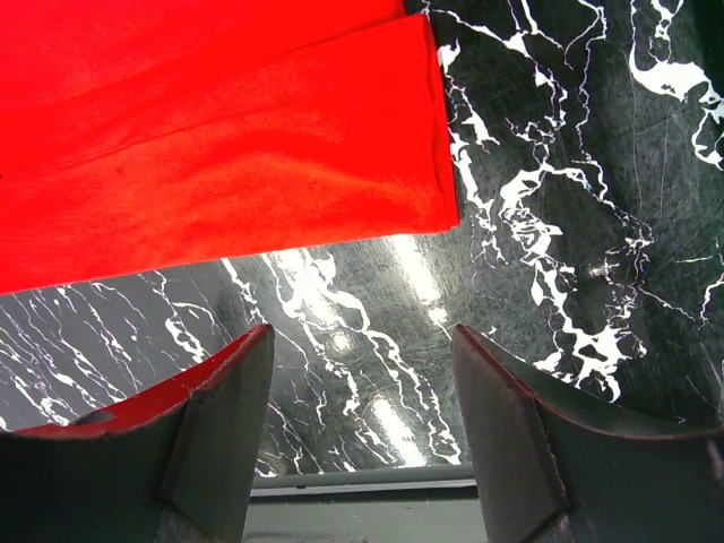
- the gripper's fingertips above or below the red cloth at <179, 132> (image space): below
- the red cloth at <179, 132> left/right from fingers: left: 11.8 cm
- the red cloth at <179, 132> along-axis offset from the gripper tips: 17.3 cm
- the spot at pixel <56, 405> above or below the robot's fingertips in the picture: below
